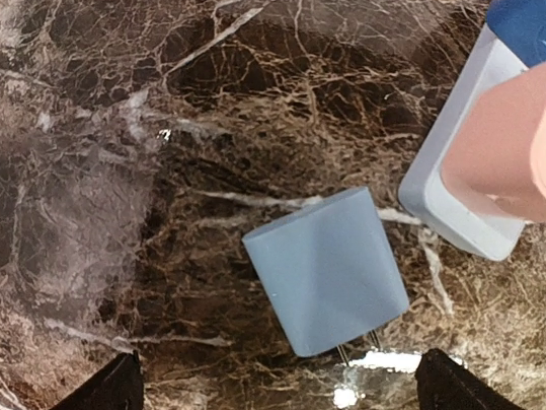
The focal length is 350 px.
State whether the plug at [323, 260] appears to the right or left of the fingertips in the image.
right

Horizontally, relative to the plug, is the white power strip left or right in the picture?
right

